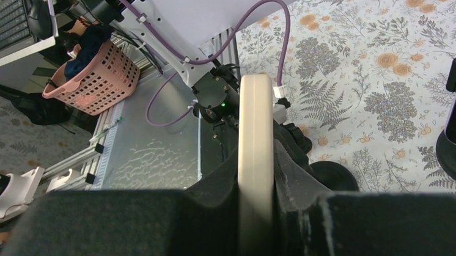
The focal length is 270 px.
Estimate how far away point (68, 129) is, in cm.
217.6
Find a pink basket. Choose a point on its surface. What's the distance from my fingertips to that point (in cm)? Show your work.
Where the fingertips would meet: at (260, 144), depth ≈ 14.9 cm
Pink basket: at (103, 84), depth ≈ 89.5 cm
Forward = object depth − fingertip depth = 89.5 − 14.9 = 74.6 cm
Right of the fingertips ≈ -53.9 cm
Down from the fingertips ≈ -11.3 cm
Total distance = √(forward² + right² + down²) = √(74.6² + (-53.9)² + (-11.3)²) = 92.7 cm
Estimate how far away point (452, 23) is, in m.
0.527
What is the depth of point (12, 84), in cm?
196.9
